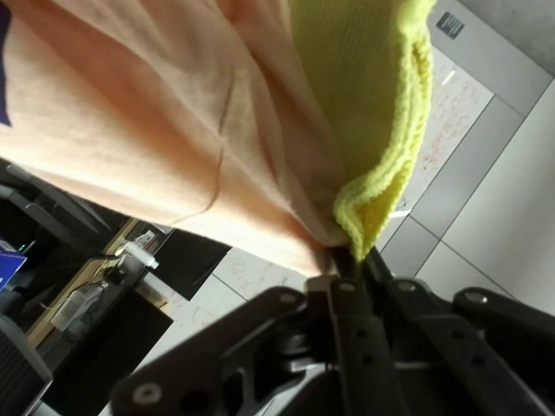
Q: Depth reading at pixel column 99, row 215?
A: 2.52 m
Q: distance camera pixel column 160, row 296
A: 2.61 m
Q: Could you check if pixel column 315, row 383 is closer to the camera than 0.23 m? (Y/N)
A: Y
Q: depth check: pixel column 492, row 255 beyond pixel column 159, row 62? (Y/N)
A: Y
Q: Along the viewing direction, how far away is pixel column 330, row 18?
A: 0.14 m
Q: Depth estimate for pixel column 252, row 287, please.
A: 2.65 m
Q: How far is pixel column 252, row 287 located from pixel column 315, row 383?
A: 2.61 m
